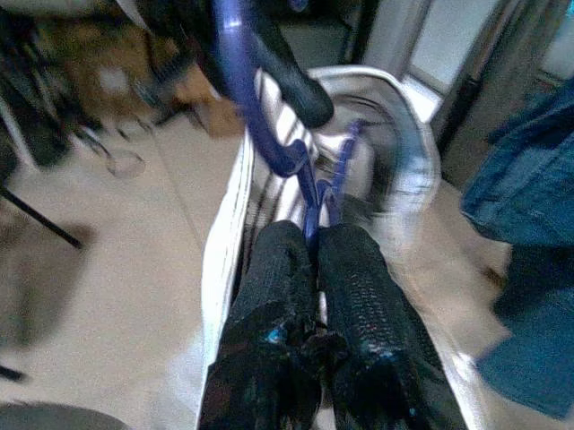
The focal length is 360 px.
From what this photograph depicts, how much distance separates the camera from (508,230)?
417 mm

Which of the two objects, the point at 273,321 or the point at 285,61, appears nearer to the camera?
the point at 273,321

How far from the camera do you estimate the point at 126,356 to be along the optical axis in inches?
32.62

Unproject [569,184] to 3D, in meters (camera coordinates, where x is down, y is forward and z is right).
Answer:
(-0.024, 0.339, 0.268)

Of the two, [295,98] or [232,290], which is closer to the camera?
[232,290]

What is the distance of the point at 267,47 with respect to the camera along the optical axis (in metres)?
0.15

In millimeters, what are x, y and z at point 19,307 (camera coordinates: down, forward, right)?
(240, 885, -652)

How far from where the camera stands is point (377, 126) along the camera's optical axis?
19.9 cm

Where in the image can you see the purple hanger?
(309, 184)

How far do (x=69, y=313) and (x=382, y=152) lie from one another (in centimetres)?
94.0

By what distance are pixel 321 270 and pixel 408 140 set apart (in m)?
0.14

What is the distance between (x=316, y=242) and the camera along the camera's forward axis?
92 millimetres

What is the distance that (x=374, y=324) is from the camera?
2.30 inches

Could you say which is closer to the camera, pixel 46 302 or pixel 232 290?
pixel 232 290

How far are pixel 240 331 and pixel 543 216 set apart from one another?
1.366ft

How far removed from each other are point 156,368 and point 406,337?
0.89 metres

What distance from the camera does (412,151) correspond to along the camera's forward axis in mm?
199

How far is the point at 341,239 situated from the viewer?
0.259 feet
